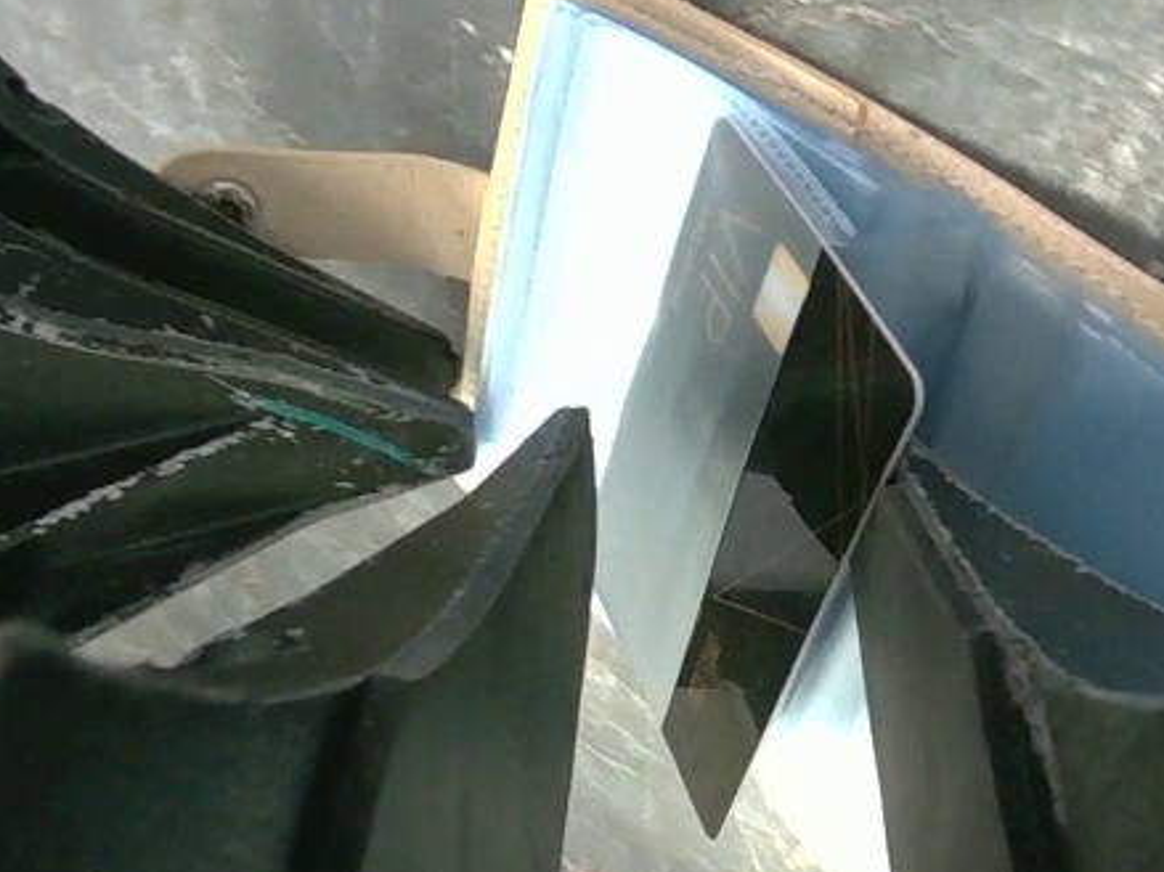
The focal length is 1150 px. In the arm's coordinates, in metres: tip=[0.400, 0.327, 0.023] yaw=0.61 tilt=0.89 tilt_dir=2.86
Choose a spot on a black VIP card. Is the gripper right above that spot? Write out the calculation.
Black VIP card: at (775, 388)
Spot straight below the gripper: (721, 429)
Error right in the image ~ 0.015 m
Error up in the image ~ 0.010 m
Image right, in the arm's axes = (cos(yaw), sin(yaw)) = (cos(0.61), sin(0.61)) = (0.820, 0.573)
Image up, in the arm's axes = (-sin(yaw), cos(yaw)) = (-0.573, 0.820)
Move = error right * image right + error up * image up = 0.015 * (0.820, 0.573) + 0.010 * (-0.573, 0.820) = (0.007, 0.017) m
Target = tip + move = (0.400, 0.327) + (0.007, 0.017) = (0.407, 0.344) m
Distance to move = sqrt(0.007**2 + 0.017**2) = 0.018 m
Lined up (within 0.02 m)? 0.018 < 0.02, so yes
